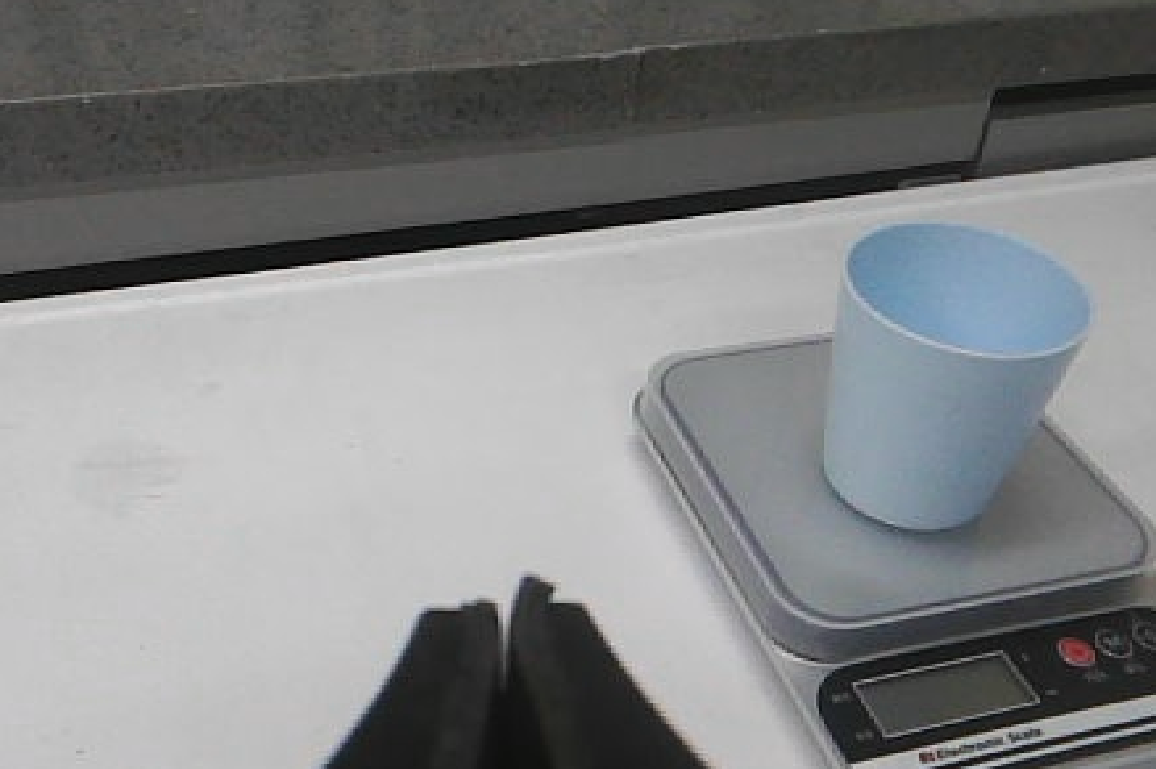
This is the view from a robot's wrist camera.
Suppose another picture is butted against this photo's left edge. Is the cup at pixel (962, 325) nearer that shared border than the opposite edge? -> no
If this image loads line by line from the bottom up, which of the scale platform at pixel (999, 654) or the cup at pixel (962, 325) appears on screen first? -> the scale platform
